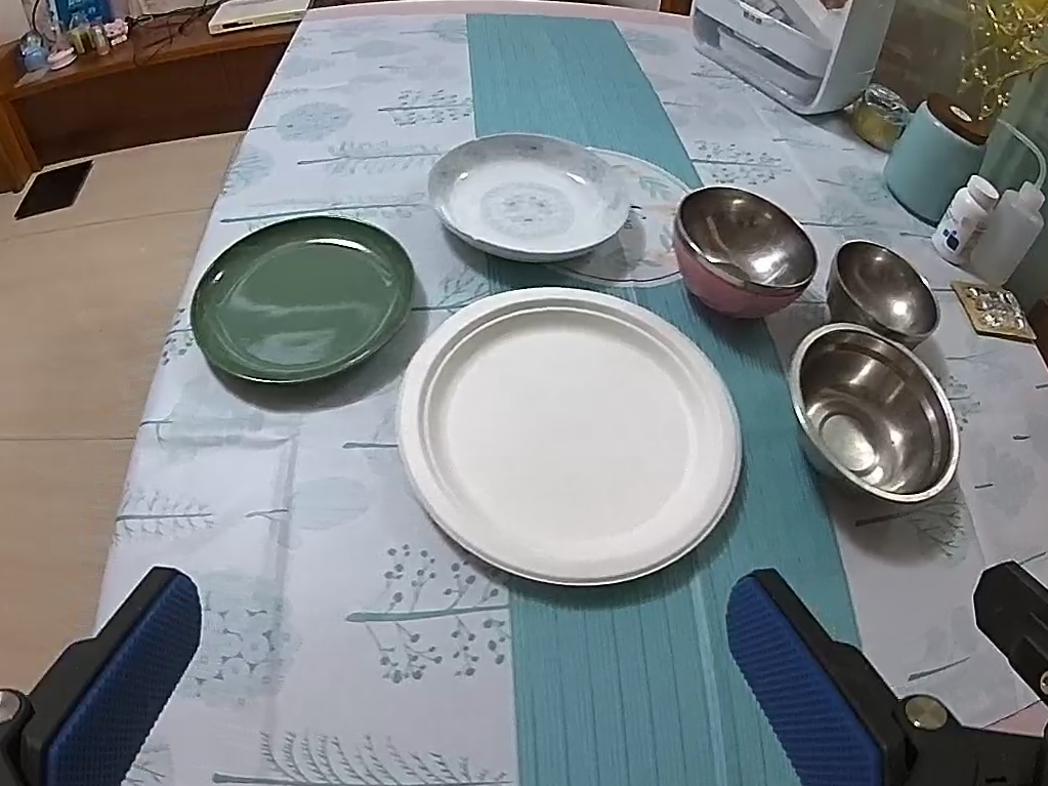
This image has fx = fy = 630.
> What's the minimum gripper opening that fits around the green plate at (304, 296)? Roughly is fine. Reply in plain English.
The width of the green plate at (304, 296) is 174mm.
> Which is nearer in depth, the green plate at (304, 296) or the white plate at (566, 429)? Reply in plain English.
Of the green plate at (304, 296) and the white plate at (566, 429), the camera is closer to the white plate.
